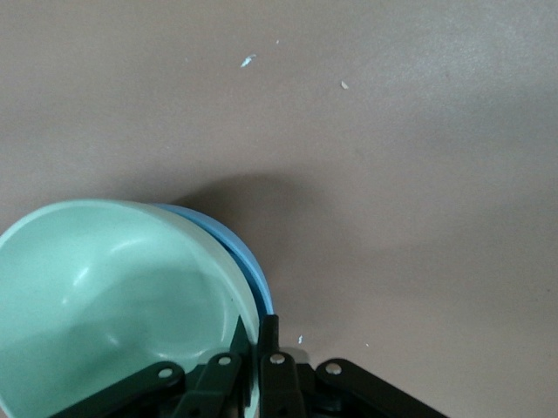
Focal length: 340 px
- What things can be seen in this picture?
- A pale green bowl, a blue object partly hidden behind it, a black gripper and a plain surface with small pale bits on it.
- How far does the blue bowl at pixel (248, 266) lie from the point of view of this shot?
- 170 millimetres
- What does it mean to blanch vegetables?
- Boil them briefly, then cool them in ice water
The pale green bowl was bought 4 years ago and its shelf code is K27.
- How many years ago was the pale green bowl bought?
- The pale green bowl was bought 4 years ago.
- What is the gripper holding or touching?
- The rim of the pale green bowl, it seems
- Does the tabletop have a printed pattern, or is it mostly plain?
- It is mostly plain, with a few small pale specks on it.
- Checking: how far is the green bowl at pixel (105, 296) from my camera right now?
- 182 millimetres
